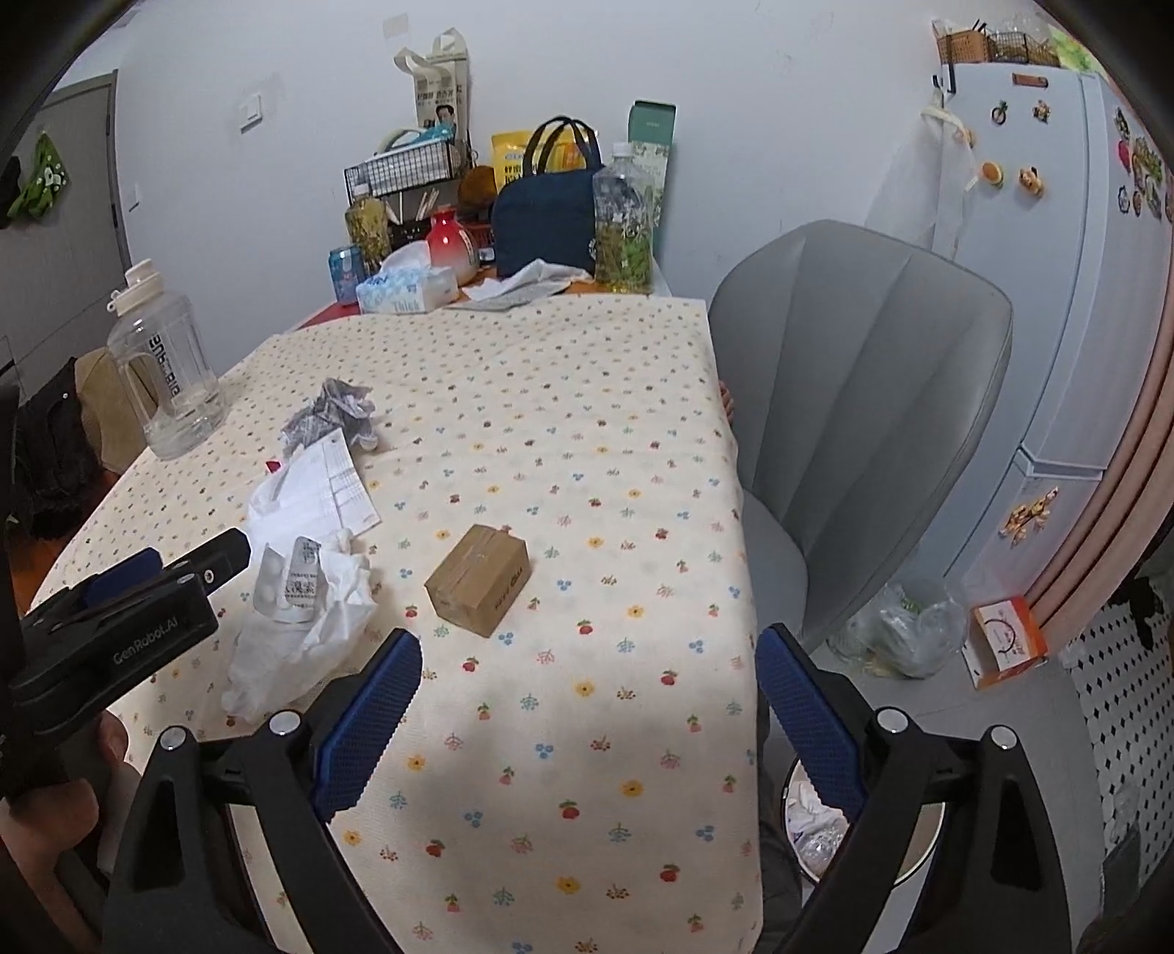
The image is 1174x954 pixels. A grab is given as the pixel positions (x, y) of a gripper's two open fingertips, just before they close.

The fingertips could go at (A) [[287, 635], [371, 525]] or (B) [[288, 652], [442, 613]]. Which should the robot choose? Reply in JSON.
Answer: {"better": "A", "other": "slips"}

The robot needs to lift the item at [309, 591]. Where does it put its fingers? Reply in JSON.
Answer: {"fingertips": [[270, 635], [413, 593]]}

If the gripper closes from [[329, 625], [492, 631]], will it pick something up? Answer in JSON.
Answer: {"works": false, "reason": "finger_hits_object"}

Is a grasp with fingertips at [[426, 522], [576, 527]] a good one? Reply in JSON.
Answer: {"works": false, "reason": "misses"}

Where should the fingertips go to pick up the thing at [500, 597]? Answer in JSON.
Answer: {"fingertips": [[431, 556], [542, 627]]}

